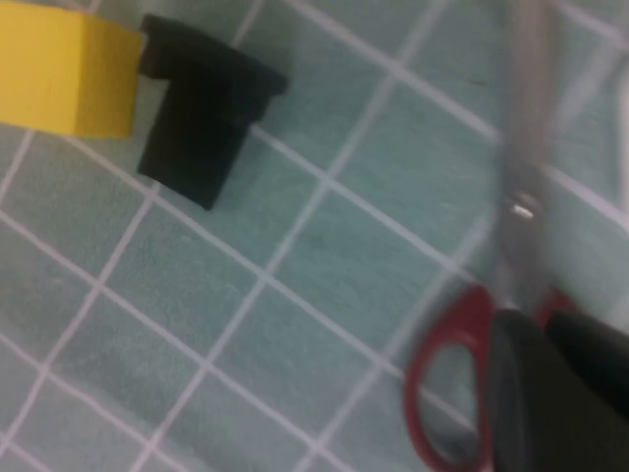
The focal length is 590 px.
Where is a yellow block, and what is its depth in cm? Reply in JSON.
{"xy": [59, 79], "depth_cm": 16.2}
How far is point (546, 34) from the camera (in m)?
0.176
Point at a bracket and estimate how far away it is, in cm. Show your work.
Position in the image: (201, 117)
Edge pixels: (147, 176), (220, 41)
Apparent span = sqrt((220 - 147)^2 + (176 - 41)^2) = 153 px
Physical span: about 4.8 cm
Depth = focal length * physical span / apparent span = 590 * 4.8 / 153 = 18.5 cm
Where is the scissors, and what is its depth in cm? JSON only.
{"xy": [446, 379], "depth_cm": 19.9}
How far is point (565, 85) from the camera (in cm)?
17.7
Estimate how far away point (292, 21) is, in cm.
19.0
